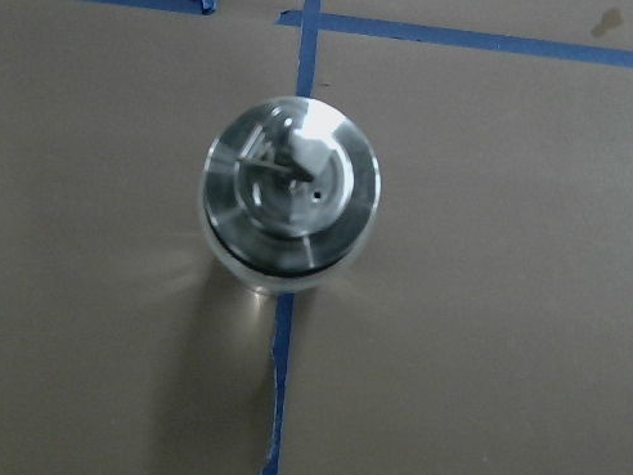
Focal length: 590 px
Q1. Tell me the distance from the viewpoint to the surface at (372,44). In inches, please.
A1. Around 13.9 in

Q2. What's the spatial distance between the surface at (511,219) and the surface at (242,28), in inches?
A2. Around 7.6 in

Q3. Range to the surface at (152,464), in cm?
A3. Around 32.2 cm

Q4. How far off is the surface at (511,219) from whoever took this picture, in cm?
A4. Around 35.4 cm

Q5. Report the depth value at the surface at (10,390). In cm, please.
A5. Around 31.8 cm

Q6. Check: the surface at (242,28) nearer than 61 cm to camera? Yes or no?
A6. Yes

